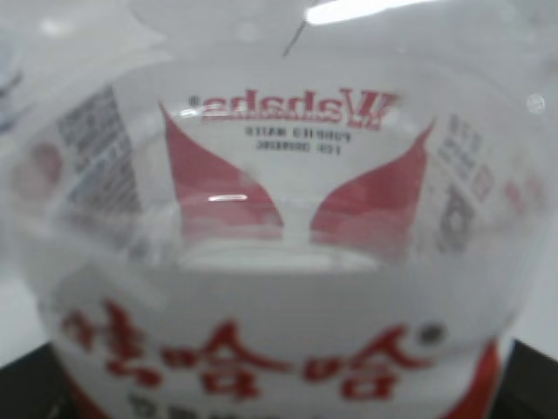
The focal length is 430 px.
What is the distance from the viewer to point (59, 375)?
0.066 metres

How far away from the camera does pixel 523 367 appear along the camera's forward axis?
0.068m

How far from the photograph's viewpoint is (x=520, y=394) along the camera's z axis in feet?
0.196

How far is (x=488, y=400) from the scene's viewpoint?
6.0 cm

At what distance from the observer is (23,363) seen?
7.1 cm

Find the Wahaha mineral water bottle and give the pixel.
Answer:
[271, 263]
